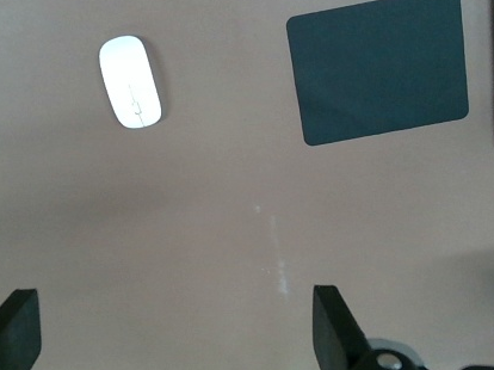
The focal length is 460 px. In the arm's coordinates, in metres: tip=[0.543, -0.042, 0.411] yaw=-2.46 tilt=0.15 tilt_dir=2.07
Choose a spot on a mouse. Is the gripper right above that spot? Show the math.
Mouse: pixel (125, 68)
Going straight down, the gripper lands at: (208, 93)
Gap right in the picture ≈ -0.099 m
Gap up in the picture ≈ 0.032 m
Picture right, in the arm's axes = (cos(yaw), sin(yaw)) = (cos(-2.46), sin(-2.46)) = (-0.777, -0.630)
Picture up, in the arm's axes = (-sin(yaw), cos(yaw)) = (0.630, -0.777)
Move = gap right × picture right + gap up × picture up = -0.099 × (-0.777, -0.630) + 0.032 × (0.630, -0.777) = (0.097, 0.038) m
New position = tip + move = (0.543, -0.042) + (0.097, 0.038) = (0.640, -0.004) m
Distance to move = √(0.097² + 0.038²) = 0.104 m
Lined up (within 0.02 m)? 0.104 ≥ 0.02, so no
